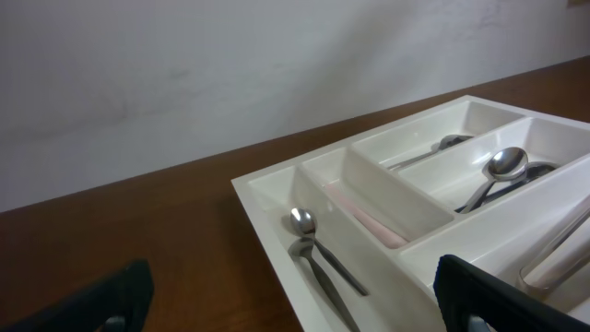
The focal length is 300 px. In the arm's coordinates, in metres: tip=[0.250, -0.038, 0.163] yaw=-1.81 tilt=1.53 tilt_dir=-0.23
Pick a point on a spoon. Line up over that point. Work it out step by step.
Spoon: pixel (301, 217)
Spot straight below the gripper: below the image
Error right in the image ≈ -0.018 m
Error up in the image ≈ 0.222 m
Image right, in the arm's axes = (cos(yaw), sin(yaw)) = (cos(-1.81), sin(-1.81)) = (-0.237, -0.972)
Image up, in the arm's axes = (-sin(yaw), cos(yaw)) = (0.972, -0.237)
Move = error right * image right + error up * image up = -0.018 * (-0.237, -0.972) + 0.222 * (0.972, -0.237) = (0.220, -0.035) m
Target = tip + move = (0.250, -0.038) + (0.220, -0.035) = (0.470, -0.073) m
Length of the move = sqrt(0.220^2 + (-0.035)^2) = 0.223 m
Already lined up (within 0.02 m)? 0.223 >= 0.02, so no
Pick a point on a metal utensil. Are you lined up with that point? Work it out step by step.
Metal utensil: pixel (300, 249)
Spot straight below the gripper: below the image
Error right in the image ≈ -0.023 m
Error up in the image ≈ 0.179 m
Image right, in the arm's axes = (cos(yaw), sin(yaw)) = (cos(-1.81), sin(-1.81)) = (-0.237, -0.972)
Image up, in the arm's axes = (-sin(yaw), cos(yaw)) = (0.972, -0.237)
Move = error right * image right + error up * image up = -0.023 * (-0.237, -0.972) + 0.179 * (0.972, -0.237) = (0.179, -0.020) m
Target = tip + move = (0.250, -0.038) + (0.179, -0.020) = (0.429, -0.058) m
Length of the move = sqrt(0.179^2 + (-0.020)^2) = 0.180 m
Lined up (within 0.02 m)? 0.180 >= 0.02, so no
